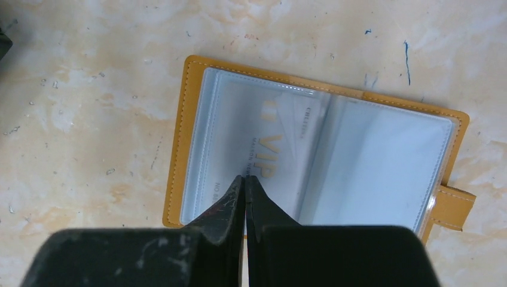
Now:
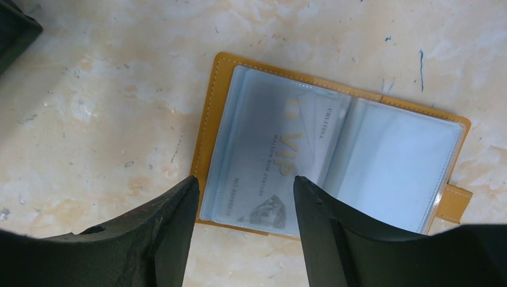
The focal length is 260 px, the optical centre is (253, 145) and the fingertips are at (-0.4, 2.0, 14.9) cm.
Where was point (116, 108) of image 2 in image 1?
[95, 117]
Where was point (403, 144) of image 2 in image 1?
[390, 143]
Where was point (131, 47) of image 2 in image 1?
[105, 56]
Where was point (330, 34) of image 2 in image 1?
[306, 31]
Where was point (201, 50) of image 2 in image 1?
[173, 55]
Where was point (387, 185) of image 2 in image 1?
[375, 187]
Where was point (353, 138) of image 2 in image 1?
[333, 138]
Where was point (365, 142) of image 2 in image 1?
[346, 142]
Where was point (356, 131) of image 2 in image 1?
[336, 131]
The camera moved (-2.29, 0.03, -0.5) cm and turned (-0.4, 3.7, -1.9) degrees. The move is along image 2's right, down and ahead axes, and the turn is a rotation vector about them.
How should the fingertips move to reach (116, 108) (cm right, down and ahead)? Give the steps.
Match in image 1: (95, 117)
Lens distortion: small
Without the rotation = (95, 117) rotated by (0.4, -3.7, 1.9) degrees = (72, 108)
Disparity in x = 72 - 116 = -44 px
Pixels from centre = 72 - 253 = -181 px
Depth = (focal length * move right - pixels from centre * move ahead) / disparity = (260 * (-2.29) - (-181) * (-0.5)) / (-44) = (-595.4 - 90.5) / (-44) = -685.9 / (-44) = 15.6 cm
Right of the camera = (x - centre x) * depth / focal length = (116 - 253) * 15.6 / 260 = -8.2 cm
Down from the camera = (y - centre y) * depth / focal length = (108 - 145) * 15.6 / 260 = -2.2 cm
From the fingertips = (right, down, depth) - fingertips = (-8.2, -2.2, 15.6) - (-0.4, 2.0, 14.9) = (-7.8, -4.2, 0.7) cm
Between the fingers? no
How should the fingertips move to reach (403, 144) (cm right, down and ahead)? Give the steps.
Match in image 1: (390, 143)
Lens distortion: small
Without the rotation = (390, 143) rotated by (0.4, -3.7, 1.9) degrees = (369, 145)
Disparity in x = 369 - 403 = -34 px
Pixels from centre = 369 - 253 = 116 px
Depth = (focal length * move right - pixels from centre * move ahead) / disparity = (260 * (-2.29) - 116 * (-0.5)) / (-34) = (-595.4 - (-58)) / (-34) = -537.4 / (-34) = 15.8 cm
Right of the camera = (x - centre x) * depth / focal length = (403 - 253) * 15.8 / 260 = 9.1 cm
Down from the camera = (y - centre y) * depth / focal length = (144 - 145) * 15.8 / 260 = -0.1 cm
From the fingertips = (right, down, depth) - fingertips = (9.1, -0.1, 15.8) - (-0.4, 2.0, 14.9) = (9.5, -2.1, 0.9) cm
Between the fingers? no
